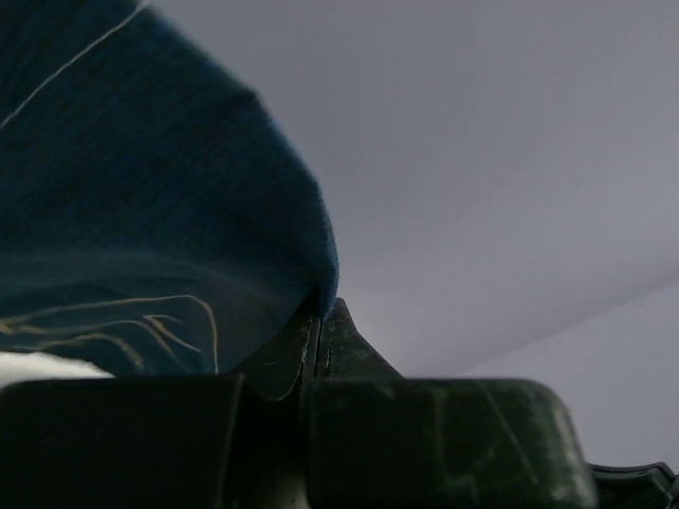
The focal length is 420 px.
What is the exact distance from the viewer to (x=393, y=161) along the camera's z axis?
0.400 meters

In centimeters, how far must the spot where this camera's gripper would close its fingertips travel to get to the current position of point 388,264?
39.2

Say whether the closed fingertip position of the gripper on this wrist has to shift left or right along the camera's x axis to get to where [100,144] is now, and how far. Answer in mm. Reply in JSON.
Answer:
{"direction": "left", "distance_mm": 76}

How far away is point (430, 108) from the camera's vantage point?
360mm

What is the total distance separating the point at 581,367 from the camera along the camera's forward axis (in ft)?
2.518

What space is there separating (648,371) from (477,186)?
0.529m

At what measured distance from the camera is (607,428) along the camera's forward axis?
0.708m

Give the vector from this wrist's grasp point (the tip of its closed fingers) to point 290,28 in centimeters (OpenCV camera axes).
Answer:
(-3.1, -17.9, 13.9)

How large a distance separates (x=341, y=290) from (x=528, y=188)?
263 millimetres

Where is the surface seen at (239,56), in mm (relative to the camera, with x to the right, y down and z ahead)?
(-75, -147, 298)

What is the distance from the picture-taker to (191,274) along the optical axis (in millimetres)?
172

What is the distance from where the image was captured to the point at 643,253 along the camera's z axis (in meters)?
0.621

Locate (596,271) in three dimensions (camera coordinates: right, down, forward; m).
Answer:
(0.396, 0.018, 0.642)

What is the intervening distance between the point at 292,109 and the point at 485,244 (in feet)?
1.032

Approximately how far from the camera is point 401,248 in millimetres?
513

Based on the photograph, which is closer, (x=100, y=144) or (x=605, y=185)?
(x=100, y=144)

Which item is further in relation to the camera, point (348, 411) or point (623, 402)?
point (623, 402)

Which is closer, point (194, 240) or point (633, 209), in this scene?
point (194, 240)

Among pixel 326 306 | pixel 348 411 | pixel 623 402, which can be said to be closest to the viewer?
pixel 348 411

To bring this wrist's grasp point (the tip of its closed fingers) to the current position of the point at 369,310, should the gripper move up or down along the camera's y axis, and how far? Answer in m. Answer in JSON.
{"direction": "down", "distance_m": 0.057}

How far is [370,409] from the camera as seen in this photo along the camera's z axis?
0.032 m

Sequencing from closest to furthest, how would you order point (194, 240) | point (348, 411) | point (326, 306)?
point (348, 411) < point (326, 306) < point (194, 240)

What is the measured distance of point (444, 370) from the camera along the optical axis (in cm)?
87.7

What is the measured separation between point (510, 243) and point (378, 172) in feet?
0.777

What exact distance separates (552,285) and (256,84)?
0.549 m

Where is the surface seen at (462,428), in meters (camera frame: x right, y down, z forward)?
(0.009, 0.013, 0.031)

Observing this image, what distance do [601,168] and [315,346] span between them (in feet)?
1.577
